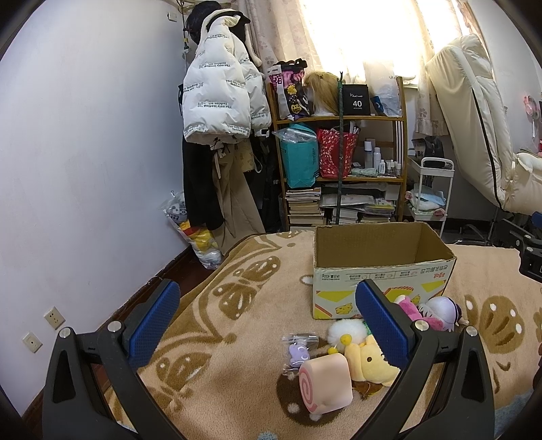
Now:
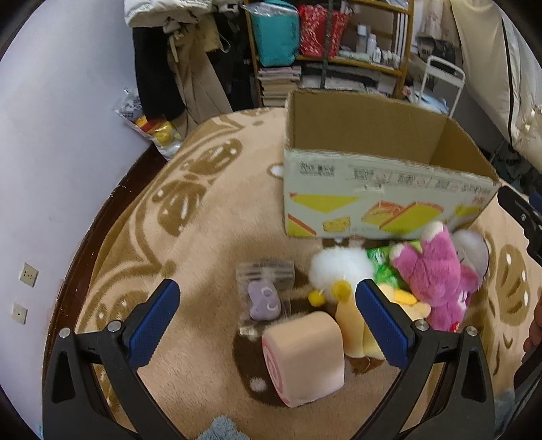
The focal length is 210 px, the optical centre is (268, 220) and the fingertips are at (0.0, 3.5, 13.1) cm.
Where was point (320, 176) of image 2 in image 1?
[332, 280]
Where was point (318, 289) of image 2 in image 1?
[333, 345]
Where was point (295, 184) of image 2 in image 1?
[319, 286]
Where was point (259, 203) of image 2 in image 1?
[295, 300]
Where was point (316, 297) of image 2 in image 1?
[332, 350]
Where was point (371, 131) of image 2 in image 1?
[368, 247]
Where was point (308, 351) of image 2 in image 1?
[328, 369]
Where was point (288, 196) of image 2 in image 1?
[315, 293]
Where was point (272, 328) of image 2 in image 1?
[306, 361]
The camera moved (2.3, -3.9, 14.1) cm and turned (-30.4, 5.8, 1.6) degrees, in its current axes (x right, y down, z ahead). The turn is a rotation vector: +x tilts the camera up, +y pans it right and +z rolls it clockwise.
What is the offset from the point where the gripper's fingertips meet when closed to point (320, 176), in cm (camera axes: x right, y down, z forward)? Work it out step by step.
Match in image 1: (332, 280)
Lens distortion: too large to triangulate
Estimated depth: about 14.9 cm
Right of the camera: about 3.9 cm
Down from the camera: about -3.3 cm
From the fingertips = (right, down, depth) - fingertips = (3.9, -3.3, 14.9) - (0.0, 3.5, 13.1) = (3.9, -6.8, 1.8) cm
Would closing now pinch that exact spot? no
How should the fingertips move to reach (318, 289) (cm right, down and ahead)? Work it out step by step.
Match in image 1: (333, 345)
Lens distortion: too large to triangulate
Estimated depth: about 17.5 cm
Right of the camera: about 4.5 cm
Down from the camera: about 6.1 cm
From the fingertips = (right, down, depth) - fingertips = (4.5, 6.1, 17.5) - (0.0, 3.5, 13.1) = (4.5, 2.6, 4.4) cm
Would closing now pinch that exact spot? no
